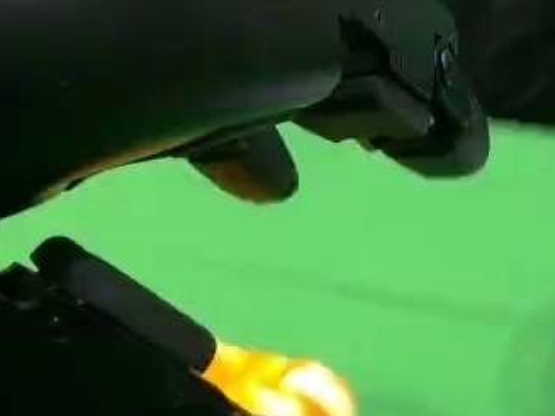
pixel (486, 296) vs pixel (526, 382) depth delta:
6.3 cm
closest to lens, pixel (255, 304) or pixel (550, 73):
pixel (255, 304)
measured depth of pixel (430, 387):
27.7 cm
line length pixel (550, 73) to pixel (430, 387):
69.6 cm
distance between pixel (309, 226) and pixel (547, 48):
56.6 cm
pixel (309, 226) z distance from camera:
43.9 cm
distance from camera to pixel (547, 48):
84.7 cm
